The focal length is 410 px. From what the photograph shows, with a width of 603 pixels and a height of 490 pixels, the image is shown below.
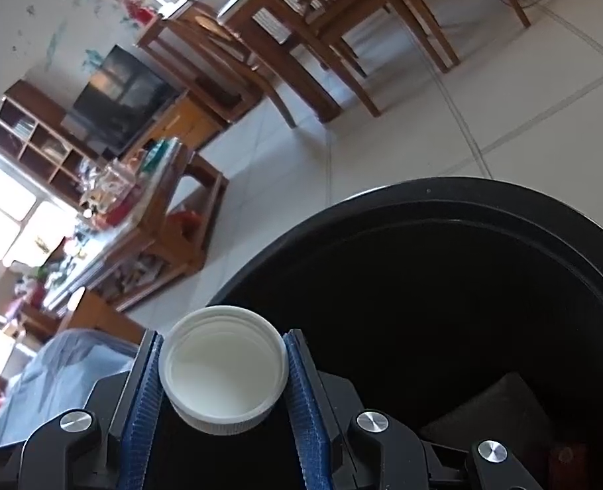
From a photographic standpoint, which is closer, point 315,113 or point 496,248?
point 496,248

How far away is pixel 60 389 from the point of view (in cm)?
38.7

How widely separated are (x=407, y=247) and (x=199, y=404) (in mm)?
139

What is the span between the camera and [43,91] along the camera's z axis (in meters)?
3.634

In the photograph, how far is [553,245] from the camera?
0.136 m

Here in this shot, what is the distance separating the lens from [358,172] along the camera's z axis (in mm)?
1665

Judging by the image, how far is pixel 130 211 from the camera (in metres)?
2.088

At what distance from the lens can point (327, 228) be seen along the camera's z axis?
224mm

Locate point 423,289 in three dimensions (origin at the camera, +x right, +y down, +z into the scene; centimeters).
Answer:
(6.9, 2.4, 22.3)

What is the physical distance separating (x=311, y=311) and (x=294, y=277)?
2.5cm

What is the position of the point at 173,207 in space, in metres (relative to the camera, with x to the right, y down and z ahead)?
(-0.813, -0.241, 2.543)

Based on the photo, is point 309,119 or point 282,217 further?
point 309,119

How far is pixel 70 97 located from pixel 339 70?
11.154 feet

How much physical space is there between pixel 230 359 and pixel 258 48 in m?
2.040

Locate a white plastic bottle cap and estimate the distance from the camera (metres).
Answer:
(222, 377), 0.115 metres

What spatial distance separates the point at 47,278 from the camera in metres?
3.047

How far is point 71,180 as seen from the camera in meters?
4.167

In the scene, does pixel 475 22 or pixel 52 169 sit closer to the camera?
pixel 475 22
